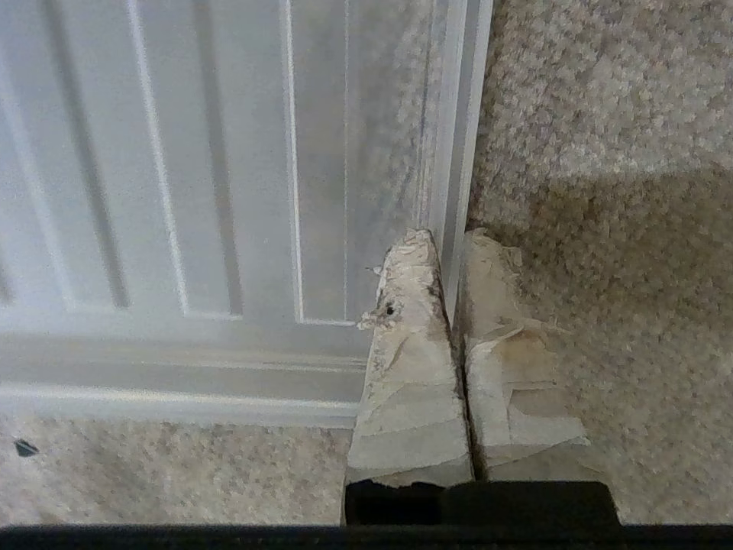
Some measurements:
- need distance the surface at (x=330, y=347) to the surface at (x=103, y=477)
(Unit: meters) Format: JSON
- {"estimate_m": 0.12}
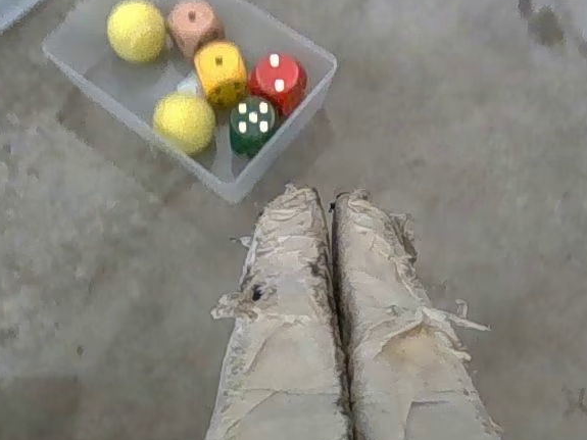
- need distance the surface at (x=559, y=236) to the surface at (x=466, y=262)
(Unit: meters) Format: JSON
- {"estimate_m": 0.10}
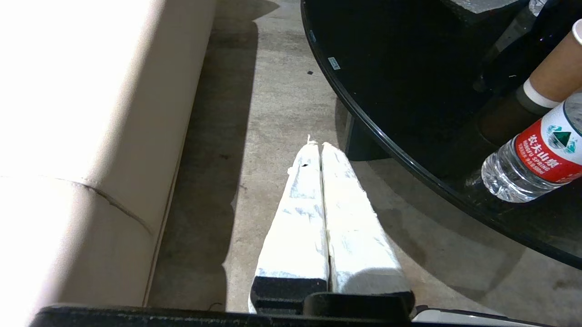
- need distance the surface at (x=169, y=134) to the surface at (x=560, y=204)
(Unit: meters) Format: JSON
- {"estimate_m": 0.60}
